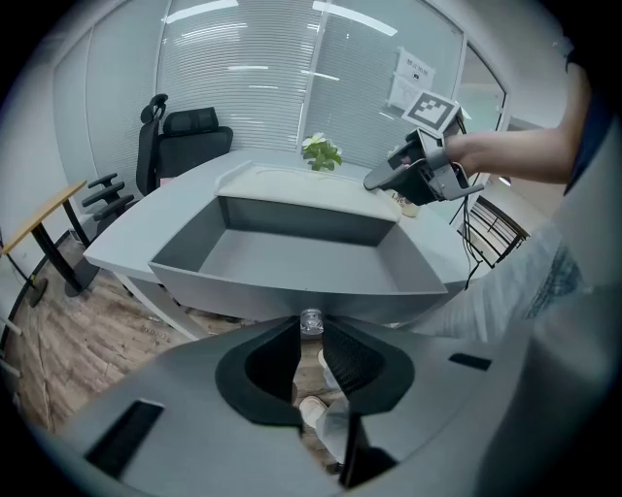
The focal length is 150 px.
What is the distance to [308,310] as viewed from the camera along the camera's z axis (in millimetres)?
105

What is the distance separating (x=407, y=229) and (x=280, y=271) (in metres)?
0.33

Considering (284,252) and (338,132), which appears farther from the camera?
(338,132)

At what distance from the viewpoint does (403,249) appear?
0.550 feet

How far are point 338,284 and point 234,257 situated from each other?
0.12 meters

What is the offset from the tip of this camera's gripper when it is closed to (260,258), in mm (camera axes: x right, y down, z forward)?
(-65, -40, 52)

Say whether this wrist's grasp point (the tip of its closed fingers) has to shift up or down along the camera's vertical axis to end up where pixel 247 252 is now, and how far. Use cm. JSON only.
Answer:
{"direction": "up", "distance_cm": 4.6}

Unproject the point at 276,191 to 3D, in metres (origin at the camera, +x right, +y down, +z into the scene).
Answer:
(-0.043, -0.068, 0.172)

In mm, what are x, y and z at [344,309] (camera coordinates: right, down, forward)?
(26, 49, 108)

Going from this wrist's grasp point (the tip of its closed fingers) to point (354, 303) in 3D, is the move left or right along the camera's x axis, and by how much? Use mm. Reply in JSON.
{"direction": "right", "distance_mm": 25}

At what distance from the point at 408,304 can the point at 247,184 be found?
224 millimetres

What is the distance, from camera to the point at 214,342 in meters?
0.05

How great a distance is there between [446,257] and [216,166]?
78.3cm

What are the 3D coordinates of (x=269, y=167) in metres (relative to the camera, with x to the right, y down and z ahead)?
(-0.078, -0.150, 0.253)

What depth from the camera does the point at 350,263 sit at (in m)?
0.19

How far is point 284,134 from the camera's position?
801 millimetres

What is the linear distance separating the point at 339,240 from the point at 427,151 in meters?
0.17

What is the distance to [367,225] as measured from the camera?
194 millimetres

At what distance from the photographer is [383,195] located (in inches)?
8.88

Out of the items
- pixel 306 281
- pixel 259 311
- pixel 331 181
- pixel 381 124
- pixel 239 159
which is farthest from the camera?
pixel 381 124

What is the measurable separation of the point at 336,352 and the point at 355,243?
0.540 feet

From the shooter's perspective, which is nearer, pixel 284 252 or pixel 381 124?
pixel 284 252

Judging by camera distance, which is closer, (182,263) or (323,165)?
(182,263)

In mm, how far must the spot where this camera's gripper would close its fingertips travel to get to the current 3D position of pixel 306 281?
48

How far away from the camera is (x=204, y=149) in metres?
0.65

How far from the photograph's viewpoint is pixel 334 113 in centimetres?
74.2

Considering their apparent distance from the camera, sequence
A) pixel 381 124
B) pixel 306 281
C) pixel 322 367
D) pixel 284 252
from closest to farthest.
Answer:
pixel 306 281 → pixel 284 252 → pixel 322 367 → pixel 381 124
